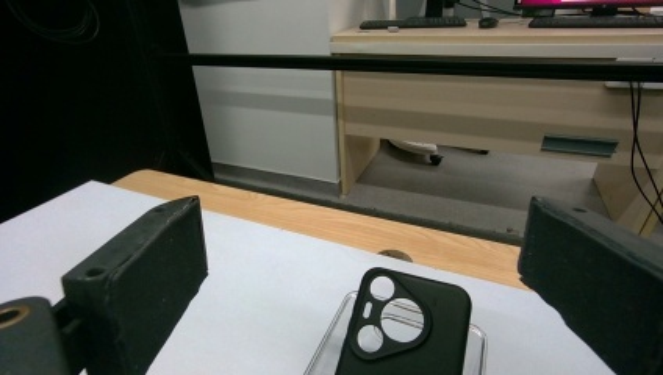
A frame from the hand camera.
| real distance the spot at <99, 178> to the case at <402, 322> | 155 cm |
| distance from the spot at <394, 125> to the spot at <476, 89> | 35 cm |
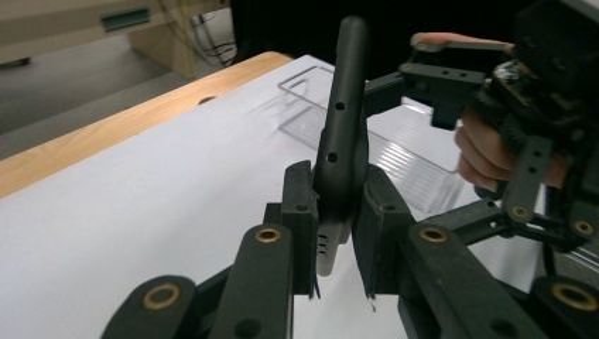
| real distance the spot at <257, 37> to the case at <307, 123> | 110 cm |
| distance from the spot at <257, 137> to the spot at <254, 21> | 111 cm |
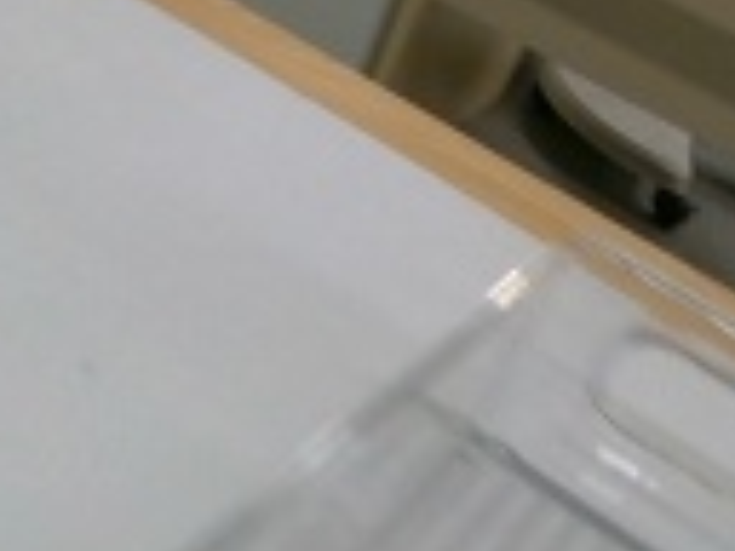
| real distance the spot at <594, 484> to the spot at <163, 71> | 24 cm |
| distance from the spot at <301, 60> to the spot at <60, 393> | 31 cm |
